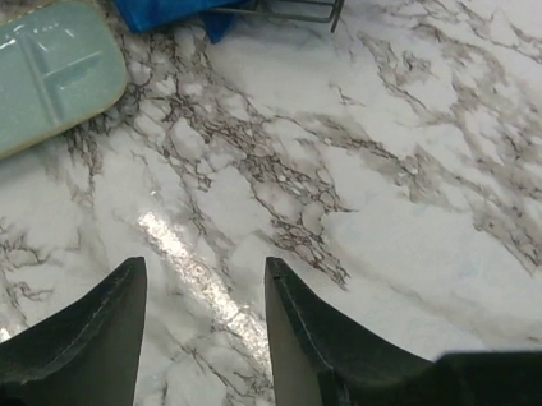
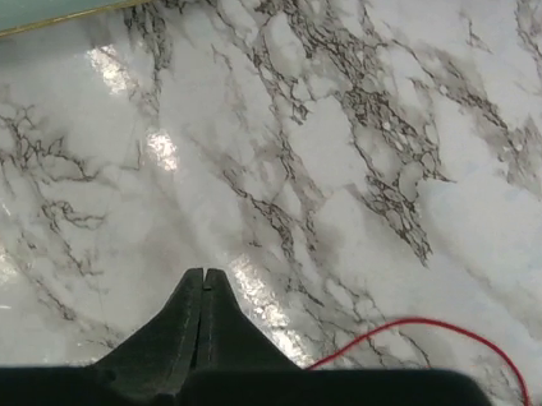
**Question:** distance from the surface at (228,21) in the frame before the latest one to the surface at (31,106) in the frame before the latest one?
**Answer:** 7.1 inches.

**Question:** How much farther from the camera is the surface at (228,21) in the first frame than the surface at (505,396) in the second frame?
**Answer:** 2.7 inches.

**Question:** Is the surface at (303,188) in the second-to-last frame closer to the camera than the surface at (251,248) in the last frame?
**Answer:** No.

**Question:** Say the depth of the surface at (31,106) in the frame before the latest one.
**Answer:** 15.8 inches.

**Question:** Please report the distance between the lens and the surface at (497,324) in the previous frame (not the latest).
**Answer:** 13.0 inches.

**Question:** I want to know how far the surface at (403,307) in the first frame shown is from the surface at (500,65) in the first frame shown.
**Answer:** 8.4 inches.

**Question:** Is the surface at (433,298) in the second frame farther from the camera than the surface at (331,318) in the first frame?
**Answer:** Yes.

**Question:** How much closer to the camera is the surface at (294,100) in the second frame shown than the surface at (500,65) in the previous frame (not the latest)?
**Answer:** 3.8 inches.

